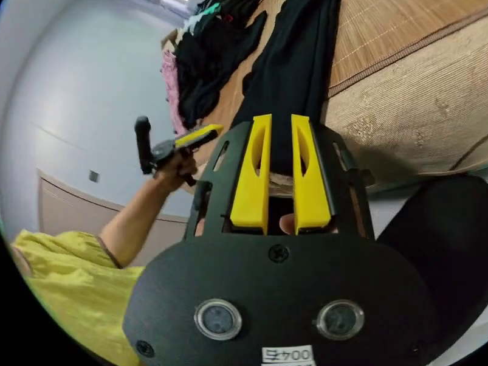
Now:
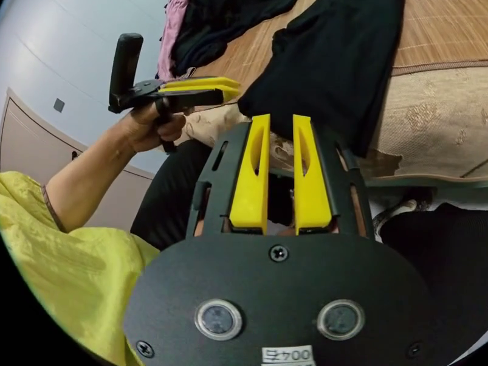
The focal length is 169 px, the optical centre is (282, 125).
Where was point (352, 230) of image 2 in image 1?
on the gripper
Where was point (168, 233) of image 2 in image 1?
hidden
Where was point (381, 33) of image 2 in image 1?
[314, 54]
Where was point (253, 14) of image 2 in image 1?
[232, 59]
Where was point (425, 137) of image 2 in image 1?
[377, 148]
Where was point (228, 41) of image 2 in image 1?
[219, 89]
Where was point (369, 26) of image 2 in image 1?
[306, 50]
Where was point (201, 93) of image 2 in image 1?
moved
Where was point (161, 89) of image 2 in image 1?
moved
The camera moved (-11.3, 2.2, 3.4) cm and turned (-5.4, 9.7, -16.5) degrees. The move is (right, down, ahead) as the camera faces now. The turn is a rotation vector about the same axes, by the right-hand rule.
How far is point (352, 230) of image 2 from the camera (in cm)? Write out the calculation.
Match in image 1: it moves with the camera, so can't triangulate
Depth ≈ 5.5 cm
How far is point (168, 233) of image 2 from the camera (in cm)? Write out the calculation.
Match in image 1: hidden, so can't triangulate
Depth ≈ 27.7 cm
